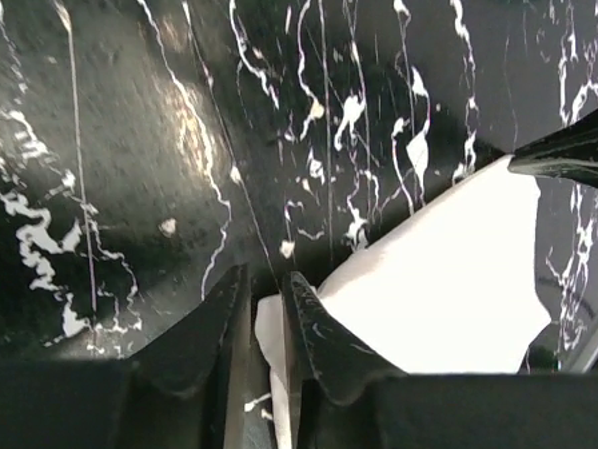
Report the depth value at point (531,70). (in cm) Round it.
About 28 cm
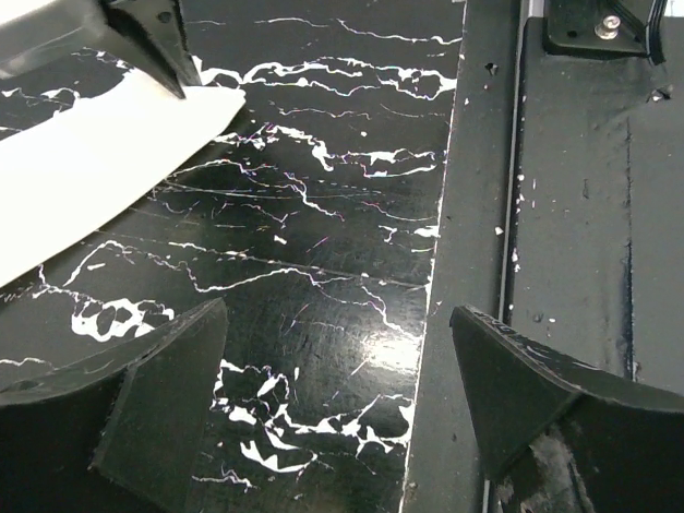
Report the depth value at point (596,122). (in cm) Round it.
About 25 cm
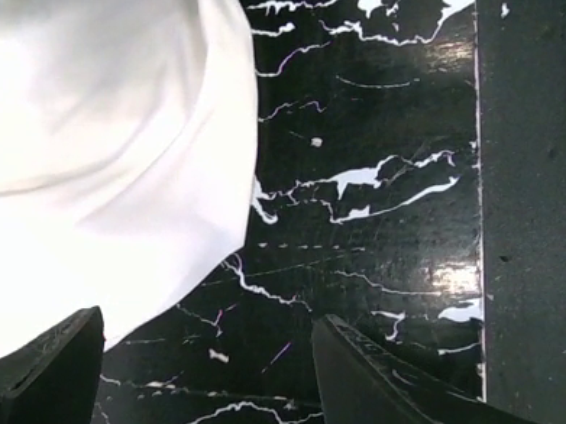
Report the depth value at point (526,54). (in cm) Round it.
About 21 cm
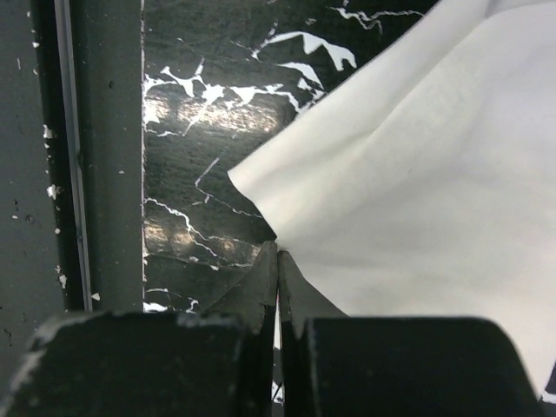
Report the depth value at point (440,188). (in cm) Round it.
About 14 cm
